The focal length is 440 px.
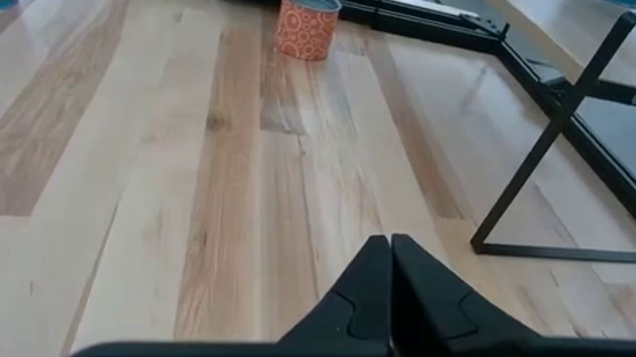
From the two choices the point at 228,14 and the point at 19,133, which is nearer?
the point at 19,133

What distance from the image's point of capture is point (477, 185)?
0.383 m

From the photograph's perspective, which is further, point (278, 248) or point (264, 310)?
point (278, 248)

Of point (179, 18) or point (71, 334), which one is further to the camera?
point (179, 18)

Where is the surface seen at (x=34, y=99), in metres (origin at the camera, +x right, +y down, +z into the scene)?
(-0.209, -0.058, 0.337)

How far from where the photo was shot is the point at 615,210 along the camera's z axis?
406 mm

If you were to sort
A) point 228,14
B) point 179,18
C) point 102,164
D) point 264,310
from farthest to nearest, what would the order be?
point 228,14 → point 179,18 → point 102,164 → point 264,310

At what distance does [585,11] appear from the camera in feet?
1.162

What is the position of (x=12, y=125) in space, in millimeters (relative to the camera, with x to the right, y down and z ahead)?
(-208, -37, 313)

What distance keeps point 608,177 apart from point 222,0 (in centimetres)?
49.3

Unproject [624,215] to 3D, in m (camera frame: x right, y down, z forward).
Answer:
(0.294, 0.036, 0.402)

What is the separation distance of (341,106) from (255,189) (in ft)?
0.510

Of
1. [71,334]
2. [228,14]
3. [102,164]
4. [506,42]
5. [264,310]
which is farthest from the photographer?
[506,42]

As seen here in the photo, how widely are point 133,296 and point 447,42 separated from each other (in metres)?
0.558

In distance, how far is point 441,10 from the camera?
2.268 feet

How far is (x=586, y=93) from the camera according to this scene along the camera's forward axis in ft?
0.755

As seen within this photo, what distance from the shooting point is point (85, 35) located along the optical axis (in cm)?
42.3

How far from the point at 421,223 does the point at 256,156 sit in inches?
5.38

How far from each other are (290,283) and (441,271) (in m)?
0.191

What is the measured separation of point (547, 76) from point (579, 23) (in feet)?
0.924

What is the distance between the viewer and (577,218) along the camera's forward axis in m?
0.382

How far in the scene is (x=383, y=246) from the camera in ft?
0.315

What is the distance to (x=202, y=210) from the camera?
0.292 m
